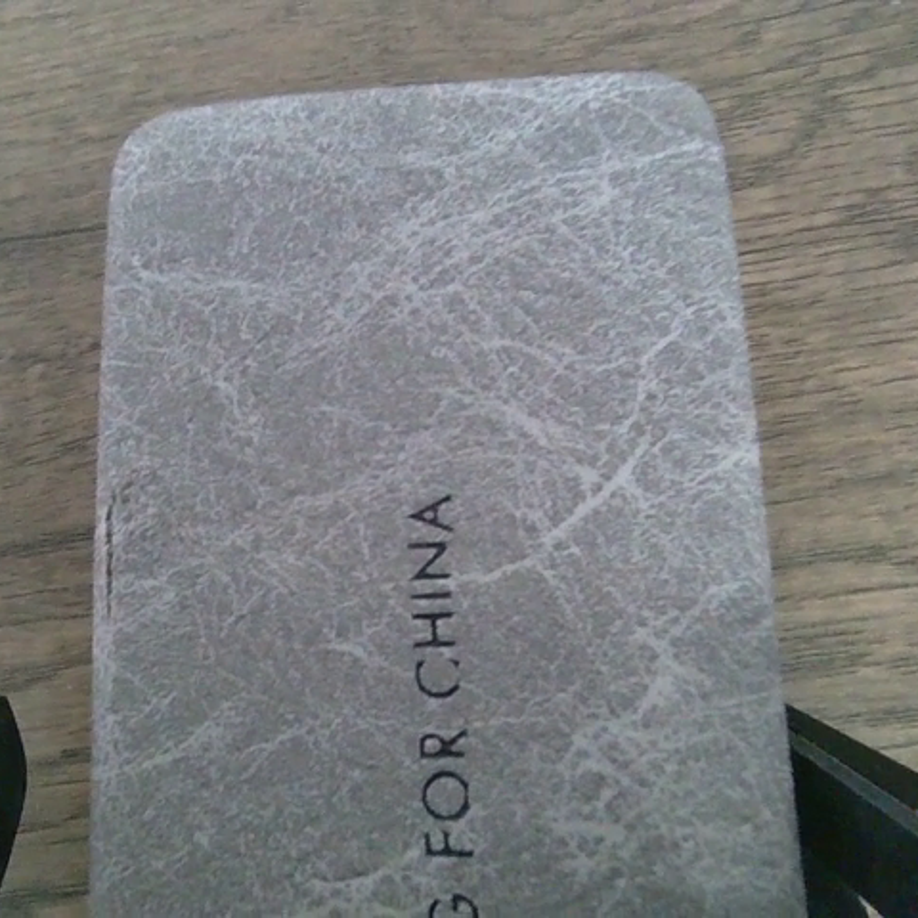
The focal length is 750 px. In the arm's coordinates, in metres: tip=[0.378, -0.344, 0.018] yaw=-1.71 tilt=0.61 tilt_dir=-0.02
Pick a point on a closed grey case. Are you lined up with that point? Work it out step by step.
Closed grey case: at (427, 519)
Going straight down, the gripper lands at: (362, 738)
Error right in the image: about 0.009 m
Error up in the image: about 0.024 m
Image right, in the arm's axes = (cos(yaw), sin(yaw)) = (cos(-1.71), sin(-1.71)) = (-0.139, -0.990)
Image up, in the arm's axes = (-sin(yaw), cos(yaw)) = (0.990, -0.139)
Move = error right * image right + error up * image up = 0.009 * (-0.139, -0.990) + 0.024 * (0.990, -0.139) = (0.023, -0.012) m
Target = tip + move = (0.378, -0.344) + (0.023, -0.012) = (0.401, -0.356) m
Distance to move = sqrt(0.023^2 + (-0.012)^2) = 0.026 m
Lined up (within 0.02 m)? 0.026 >= 0.02, so no
